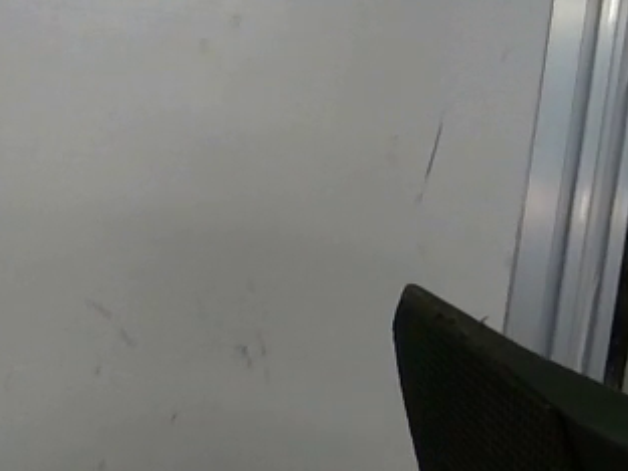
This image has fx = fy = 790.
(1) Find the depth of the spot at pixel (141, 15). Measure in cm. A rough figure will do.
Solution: approx. 43cm
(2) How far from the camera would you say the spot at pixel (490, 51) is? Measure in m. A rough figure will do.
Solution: approx. 0.46m
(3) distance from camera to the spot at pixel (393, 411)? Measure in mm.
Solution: approx. 473mm
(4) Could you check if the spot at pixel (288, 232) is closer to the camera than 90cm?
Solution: yes
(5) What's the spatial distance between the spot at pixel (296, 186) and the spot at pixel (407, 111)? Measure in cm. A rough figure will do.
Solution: approx. 8cm
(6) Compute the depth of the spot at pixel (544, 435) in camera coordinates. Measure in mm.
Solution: approx. 93mm
